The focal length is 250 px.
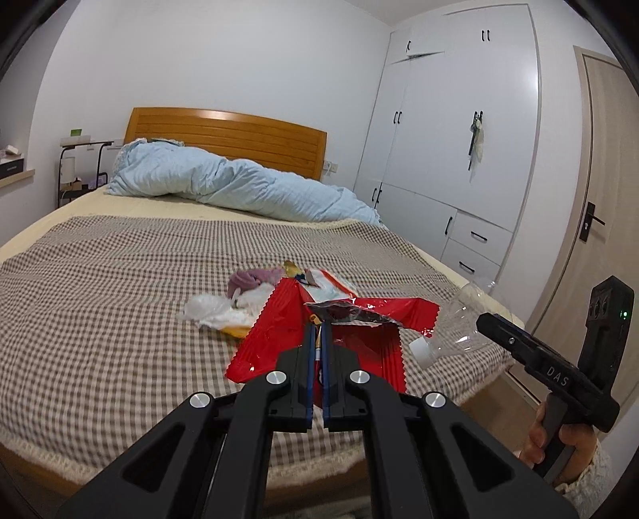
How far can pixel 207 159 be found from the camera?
1001 mm

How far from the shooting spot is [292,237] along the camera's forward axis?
0.838m

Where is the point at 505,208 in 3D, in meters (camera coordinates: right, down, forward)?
(1.037, -0.333, 1.029)

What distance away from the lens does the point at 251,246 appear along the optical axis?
2.234 feet

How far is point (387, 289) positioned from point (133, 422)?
0.603 meters

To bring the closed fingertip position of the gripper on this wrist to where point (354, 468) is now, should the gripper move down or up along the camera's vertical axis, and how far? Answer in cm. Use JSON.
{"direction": "down", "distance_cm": 21.3}

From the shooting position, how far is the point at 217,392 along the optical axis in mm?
234

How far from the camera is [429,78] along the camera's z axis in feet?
4.490

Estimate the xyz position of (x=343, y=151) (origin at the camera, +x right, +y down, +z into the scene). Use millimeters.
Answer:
(260, -1148, 2180)

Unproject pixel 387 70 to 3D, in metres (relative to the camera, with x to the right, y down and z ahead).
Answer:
(0.727, -2.034, 1.818)

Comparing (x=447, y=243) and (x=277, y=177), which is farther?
(x=447, y=243)

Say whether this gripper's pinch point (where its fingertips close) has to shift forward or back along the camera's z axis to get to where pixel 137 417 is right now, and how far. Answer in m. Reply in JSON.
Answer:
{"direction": "forward", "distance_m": 0.036}

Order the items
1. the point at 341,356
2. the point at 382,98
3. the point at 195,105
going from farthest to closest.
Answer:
the point at 382,98 > the point at 195,105 > the point at 341,356

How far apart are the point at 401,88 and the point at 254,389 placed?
2457mm

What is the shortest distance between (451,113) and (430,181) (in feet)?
1.791

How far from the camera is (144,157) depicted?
953mm

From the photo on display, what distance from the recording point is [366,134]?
2178 mm

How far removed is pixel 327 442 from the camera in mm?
220

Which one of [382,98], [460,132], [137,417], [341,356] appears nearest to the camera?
[341,356]

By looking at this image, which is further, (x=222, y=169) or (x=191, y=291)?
(x=222, y=169)

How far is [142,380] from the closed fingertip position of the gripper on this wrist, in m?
0.229

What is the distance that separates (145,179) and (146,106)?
110.5cm

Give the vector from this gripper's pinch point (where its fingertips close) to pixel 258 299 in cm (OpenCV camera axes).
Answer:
(-8.5, 0.9, 22.2)

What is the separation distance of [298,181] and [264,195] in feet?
0.618

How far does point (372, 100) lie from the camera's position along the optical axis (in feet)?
6.655

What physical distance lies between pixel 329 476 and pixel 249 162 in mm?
1086

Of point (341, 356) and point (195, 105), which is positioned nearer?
point (341, 356)
